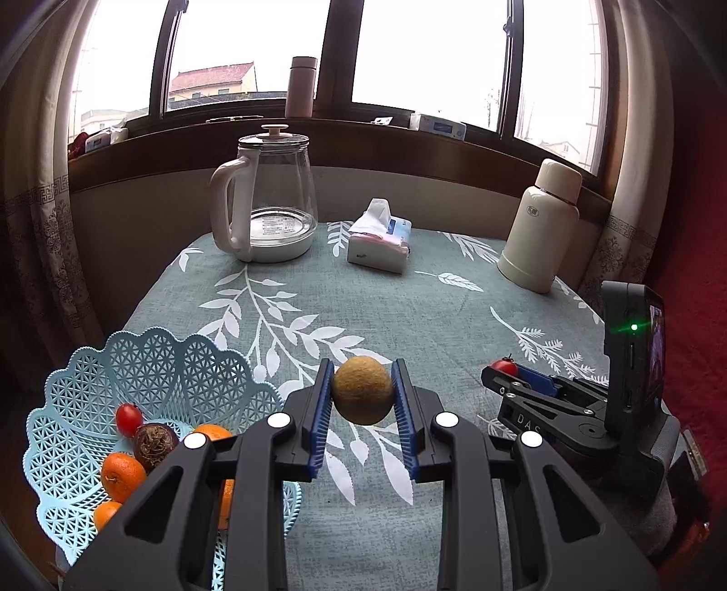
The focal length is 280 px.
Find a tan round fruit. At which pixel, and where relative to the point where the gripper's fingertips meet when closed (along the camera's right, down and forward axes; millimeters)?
(362,390), offset (1, 0, -28)

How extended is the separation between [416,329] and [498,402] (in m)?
0.129

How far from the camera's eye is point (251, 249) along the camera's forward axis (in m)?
0.397

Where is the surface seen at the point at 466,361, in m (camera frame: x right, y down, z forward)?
(0.119, 0.071, 0.294)

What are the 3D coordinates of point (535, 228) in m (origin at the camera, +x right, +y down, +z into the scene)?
(0.310, -0.123, 0.417)

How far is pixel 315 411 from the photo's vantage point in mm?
85

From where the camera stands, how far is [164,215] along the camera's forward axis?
0.586 meters

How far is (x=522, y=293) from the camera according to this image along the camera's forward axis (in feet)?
1.428

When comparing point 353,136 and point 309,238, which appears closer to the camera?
point 309,238

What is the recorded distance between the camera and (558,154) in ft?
2.427

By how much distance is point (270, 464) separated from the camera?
0.060m

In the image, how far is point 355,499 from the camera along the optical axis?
16.4 centimetres

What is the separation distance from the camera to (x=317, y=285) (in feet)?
1.208

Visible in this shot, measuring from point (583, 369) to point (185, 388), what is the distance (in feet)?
1.560

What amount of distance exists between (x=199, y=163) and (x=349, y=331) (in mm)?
569

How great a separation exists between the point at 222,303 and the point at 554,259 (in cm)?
54.5

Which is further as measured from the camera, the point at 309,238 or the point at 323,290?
the point at 309,238

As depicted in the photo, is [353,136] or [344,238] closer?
[344,238]
